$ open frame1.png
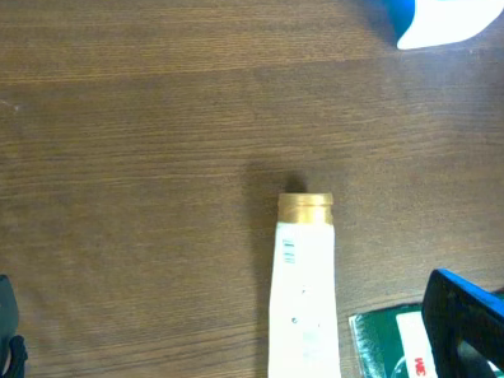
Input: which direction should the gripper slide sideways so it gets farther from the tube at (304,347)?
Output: left
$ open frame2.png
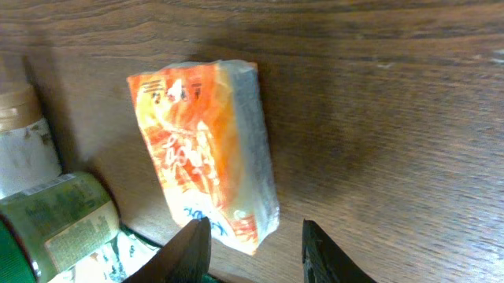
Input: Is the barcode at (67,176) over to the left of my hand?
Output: yep
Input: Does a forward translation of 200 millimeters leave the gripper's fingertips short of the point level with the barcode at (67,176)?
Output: nope
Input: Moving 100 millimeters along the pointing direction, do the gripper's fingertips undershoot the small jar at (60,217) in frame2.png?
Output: nope
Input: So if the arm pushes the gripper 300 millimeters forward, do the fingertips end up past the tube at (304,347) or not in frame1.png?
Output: yep
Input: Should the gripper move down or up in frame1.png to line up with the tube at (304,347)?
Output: down
